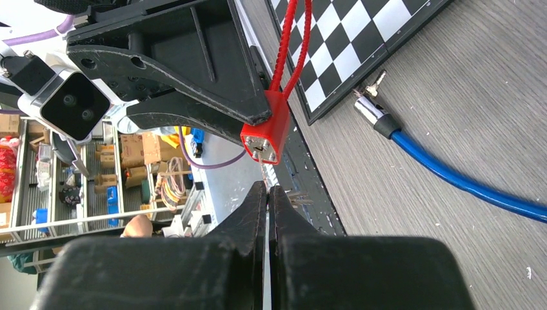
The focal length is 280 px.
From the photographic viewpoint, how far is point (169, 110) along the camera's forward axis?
0.666ft

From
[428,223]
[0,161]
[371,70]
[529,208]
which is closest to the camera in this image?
[529,208]

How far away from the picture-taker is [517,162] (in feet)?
0.759

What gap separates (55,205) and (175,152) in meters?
1.600

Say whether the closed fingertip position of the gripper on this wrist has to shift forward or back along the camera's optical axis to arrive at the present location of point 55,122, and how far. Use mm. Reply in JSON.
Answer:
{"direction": "forward", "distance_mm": 42}

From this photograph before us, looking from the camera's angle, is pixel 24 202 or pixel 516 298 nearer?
pixel 516 298

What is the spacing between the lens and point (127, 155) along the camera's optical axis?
3.683 meters

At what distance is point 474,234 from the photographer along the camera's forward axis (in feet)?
0.852

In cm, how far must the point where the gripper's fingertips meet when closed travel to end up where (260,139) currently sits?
2.6

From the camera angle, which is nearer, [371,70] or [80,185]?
[371,70]

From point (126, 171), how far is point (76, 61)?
403.2 centimetres

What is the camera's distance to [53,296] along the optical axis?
0.030m

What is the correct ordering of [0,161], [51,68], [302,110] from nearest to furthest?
1. [51,68]
2. [302,110]
3. [0,161]

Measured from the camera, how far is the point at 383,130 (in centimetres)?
31.5

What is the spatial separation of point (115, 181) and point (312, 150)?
384.6cm

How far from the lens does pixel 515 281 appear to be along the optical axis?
0.772 feet

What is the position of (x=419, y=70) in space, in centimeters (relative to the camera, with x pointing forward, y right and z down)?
(29.8, 15.5, -9.1)

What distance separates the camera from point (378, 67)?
340 mm

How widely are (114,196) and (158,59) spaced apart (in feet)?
13.090

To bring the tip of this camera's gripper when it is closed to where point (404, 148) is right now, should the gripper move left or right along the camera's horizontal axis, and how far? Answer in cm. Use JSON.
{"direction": "right", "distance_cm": 14.4}

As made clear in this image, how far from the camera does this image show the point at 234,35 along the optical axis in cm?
16.5

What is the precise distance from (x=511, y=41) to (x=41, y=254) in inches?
185.18

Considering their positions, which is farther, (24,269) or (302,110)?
(24,269)

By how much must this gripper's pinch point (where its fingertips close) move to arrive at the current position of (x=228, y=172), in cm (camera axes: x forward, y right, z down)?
(58.6, -12.1, 2.6)

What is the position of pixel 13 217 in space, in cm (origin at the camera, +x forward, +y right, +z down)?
(302.2, -286.4, 67.1)

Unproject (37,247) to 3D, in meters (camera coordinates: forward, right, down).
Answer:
(3.241, -2.794, 1.076)

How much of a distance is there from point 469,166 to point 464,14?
143 millimetres
